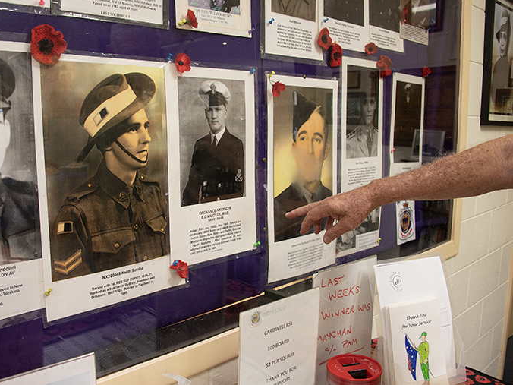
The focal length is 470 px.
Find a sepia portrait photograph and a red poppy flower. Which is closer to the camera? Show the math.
Sepia portrait photograph: at (103, 166), depth: about 58.5 cm
Red poppy flower: at (47, 44), depth: about 52.6 cm
Depths: 52.6 < 58.5
Closer to the camera: red poppy flower
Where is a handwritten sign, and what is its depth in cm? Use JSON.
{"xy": [344, 311], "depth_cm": 71.8}
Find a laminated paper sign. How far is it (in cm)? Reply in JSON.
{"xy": [279, 341], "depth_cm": 61.1}
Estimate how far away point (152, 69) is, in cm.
61.7
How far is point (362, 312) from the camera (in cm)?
74.0
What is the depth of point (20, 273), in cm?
53.1
